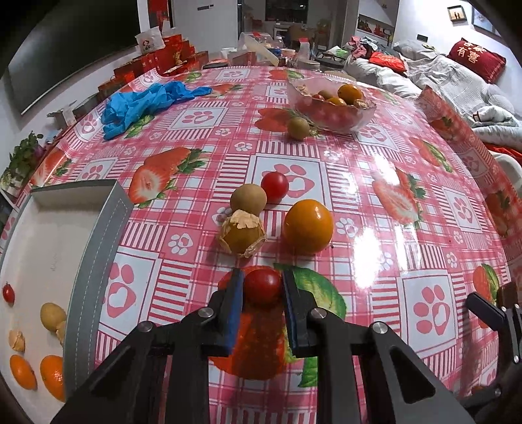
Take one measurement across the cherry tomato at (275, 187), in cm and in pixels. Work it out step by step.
True size ≈ 2.4 cm
Edges: (269, 172), (281, 200)
Size in the image = √((281 - 269)² + (200 - 172)²) = 30 px
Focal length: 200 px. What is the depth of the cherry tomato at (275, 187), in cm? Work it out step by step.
Distance = focal length × true size / size in the image = 200 × 2.4 / 30 = 16.0 cm
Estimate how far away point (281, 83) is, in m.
0.35
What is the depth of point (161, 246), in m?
0.14
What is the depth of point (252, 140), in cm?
21.5
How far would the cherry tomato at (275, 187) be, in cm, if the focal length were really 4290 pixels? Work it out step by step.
Distance = focal length × true size / size in the image = 4290 × 2.4 / 30 = 343.2 cm
